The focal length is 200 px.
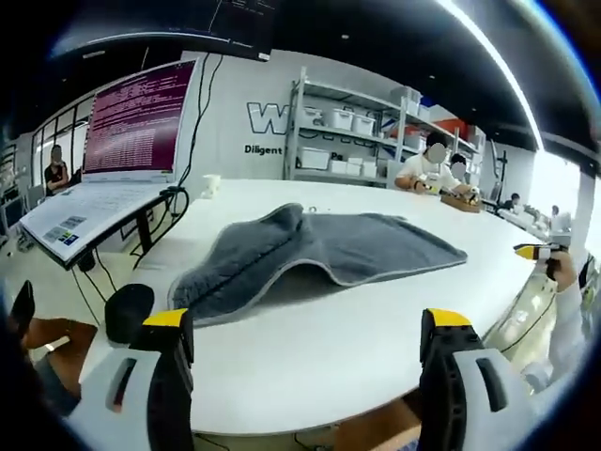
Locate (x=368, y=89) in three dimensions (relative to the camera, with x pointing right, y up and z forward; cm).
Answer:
(107.2, 225.9, 264.2)

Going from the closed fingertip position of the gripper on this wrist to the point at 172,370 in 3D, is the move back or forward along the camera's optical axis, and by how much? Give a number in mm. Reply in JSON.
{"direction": "back", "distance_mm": 75}

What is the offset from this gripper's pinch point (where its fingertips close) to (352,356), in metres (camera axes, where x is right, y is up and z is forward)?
(0.055, -0.092, 0.052)

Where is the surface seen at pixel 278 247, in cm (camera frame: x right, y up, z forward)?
(-4.9, -4.2, 36.7)

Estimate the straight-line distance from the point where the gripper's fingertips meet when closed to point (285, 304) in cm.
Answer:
13.8

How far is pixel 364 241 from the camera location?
448 mm

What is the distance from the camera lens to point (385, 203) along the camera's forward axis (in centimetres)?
92.1

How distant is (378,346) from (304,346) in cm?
8.7

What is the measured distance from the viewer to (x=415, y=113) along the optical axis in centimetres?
241.7

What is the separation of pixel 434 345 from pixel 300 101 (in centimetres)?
236.5

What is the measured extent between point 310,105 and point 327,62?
0.87 meters

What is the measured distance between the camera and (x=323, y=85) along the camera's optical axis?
1942mm

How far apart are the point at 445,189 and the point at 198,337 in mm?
2038

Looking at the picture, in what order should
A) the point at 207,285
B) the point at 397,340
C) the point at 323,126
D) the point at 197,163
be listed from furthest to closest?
the point at 197,163
the point at 323,126
the point at 207,285
the point at 397,340

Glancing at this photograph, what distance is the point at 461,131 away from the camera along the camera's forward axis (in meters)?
3.49

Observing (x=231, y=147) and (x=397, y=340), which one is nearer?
(x=397, y=340)

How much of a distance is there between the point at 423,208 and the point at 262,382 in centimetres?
109.6

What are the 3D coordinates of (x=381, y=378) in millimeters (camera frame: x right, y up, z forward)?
(79, -156, 147)

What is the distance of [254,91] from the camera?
2.28 metres

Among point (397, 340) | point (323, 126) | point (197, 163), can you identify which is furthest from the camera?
point (197, 163)

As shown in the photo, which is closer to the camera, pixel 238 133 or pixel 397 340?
pixel 397 340

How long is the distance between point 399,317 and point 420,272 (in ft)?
0.51

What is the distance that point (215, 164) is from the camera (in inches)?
98.84

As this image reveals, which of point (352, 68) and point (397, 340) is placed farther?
point (352, 68)

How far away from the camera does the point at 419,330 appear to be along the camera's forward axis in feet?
0.68

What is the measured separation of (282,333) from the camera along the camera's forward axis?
20.3 centimetres

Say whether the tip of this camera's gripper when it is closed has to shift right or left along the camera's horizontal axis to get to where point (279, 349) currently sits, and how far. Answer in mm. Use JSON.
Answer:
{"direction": "left", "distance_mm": 24}
